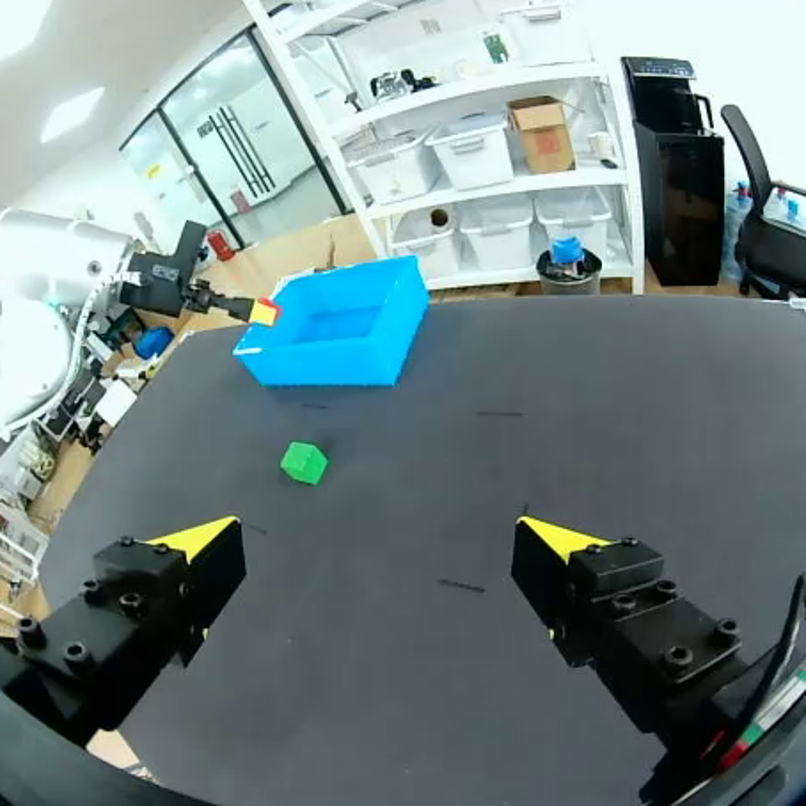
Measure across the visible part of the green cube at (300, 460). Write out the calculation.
Real size ≈ 4.3 cm
Endpoints: (284, 454), (324, 470)
Apparent size = √((324 - 284)² + (470 - 454)²) = 43 px
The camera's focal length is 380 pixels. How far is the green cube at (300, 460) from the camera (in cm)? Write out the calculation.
Depth = focal length × real size / apparent size = 380 × 4.3 / 43 = 38.0 cm
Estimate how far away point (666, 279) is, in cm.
128.8
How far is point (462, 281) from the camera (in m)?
1.605
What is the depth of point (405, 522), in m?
0.302
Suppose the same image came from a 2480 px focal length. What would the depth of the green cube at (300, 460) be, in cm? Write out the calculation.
Depth = focal length × real size / apparent size = 2480 × 4.3 / 43 = 248.0 cm
